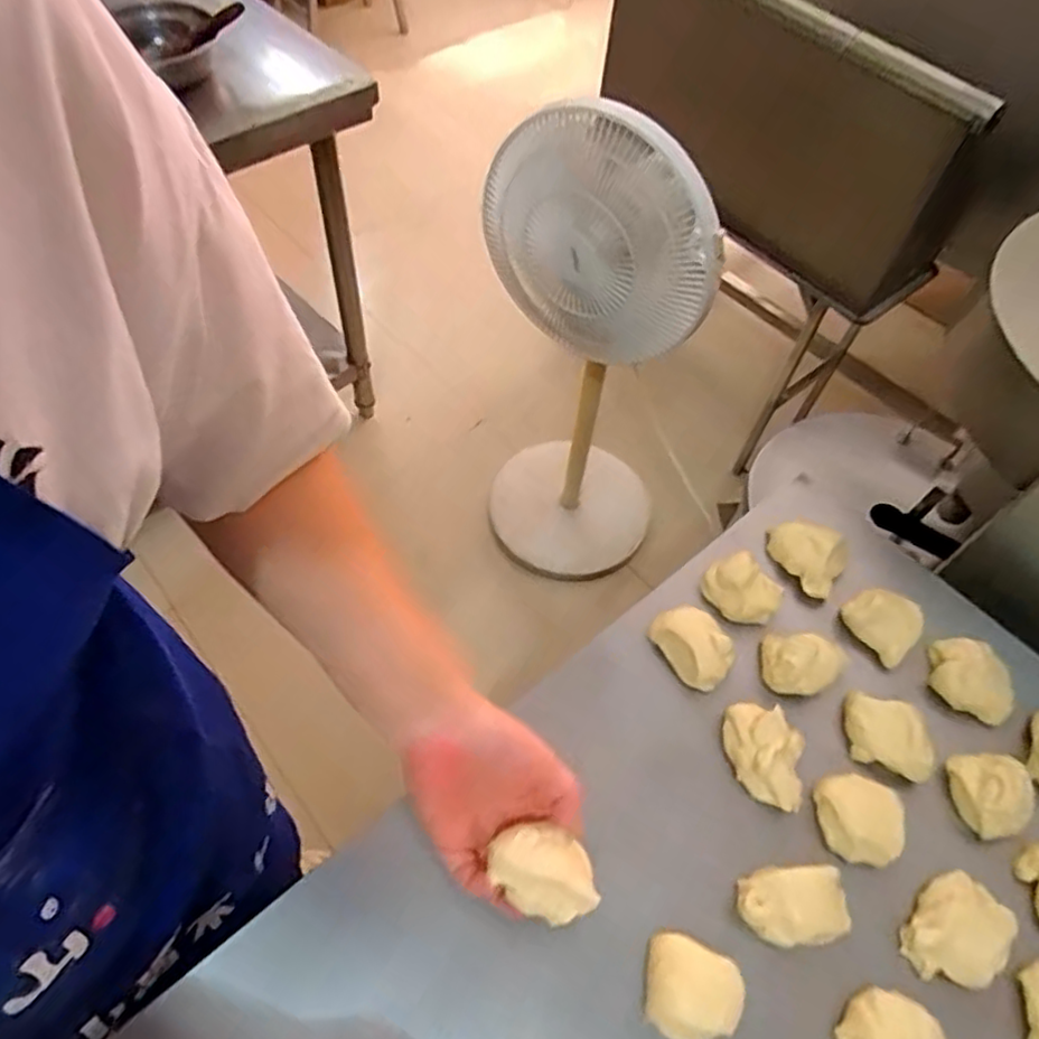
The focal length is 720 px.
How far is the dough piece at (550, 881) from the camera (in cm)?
43.4
